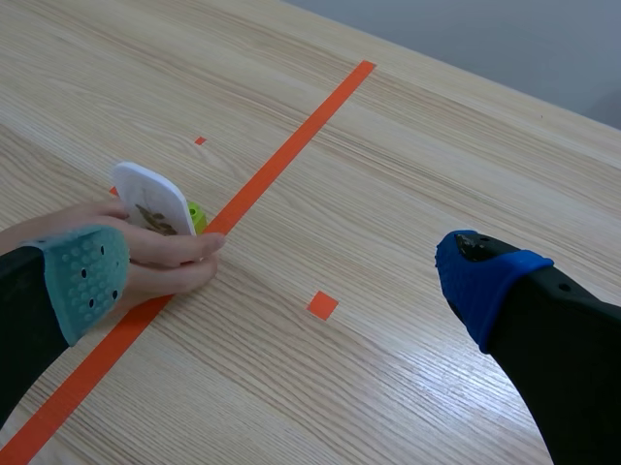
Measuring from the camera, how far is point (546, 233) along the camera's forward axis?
363mm

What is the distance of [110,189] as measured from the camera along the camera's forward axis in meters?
0.35

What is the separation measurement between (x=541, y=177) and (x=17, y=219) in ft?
1.67

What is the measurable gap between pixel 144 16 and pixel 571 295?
599mm

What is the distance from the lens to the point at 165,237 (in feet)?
0.88

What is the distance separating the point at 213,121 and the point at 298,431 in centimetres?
31.4

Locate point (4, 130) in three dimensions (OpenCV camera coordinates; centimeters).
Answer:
(-31.6, -10.2, 37.9)

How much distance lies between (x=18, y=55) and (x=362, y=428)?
54.7 centimetres

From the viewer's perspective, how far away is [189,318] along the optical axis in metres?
0.29

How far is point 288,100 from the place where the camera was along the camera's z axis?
0.44 m

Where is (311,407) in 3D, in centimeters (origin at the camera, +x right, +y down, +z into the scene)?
(-0.3, 12.4, 26.5)

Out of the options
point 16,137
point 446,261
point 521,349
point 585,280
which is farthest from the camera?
point 16,137

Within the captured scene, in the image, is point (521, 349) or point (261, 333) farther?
point (261, 333)

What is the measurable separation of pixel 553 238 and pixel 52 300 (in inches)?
15.67

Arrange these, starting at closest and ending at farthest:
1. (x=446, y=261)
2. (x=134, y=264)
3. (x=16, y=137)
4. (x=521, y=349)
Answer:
(x=521, y=349) → (x=446, y=261) → (x=134, y=264) → (x=16, y=137)

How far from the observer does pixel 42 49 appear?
0.45 meters

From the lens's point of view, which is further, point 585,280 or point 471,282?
point 585,280

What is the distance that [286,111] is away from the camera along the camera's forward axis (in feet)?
1.40

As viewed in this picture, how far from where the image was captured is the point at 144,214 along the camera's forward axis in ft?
0.98

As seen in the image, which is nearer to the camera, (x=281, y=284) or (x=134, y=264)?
(x=134, y=264)

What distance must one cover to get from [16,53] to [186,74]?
0.664 feet

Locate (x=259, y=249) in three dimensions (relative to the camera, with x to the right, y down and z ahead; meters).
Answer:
(-0.050, 0.017, 0.330)

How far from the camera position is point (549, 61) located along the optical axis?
114.4 cm
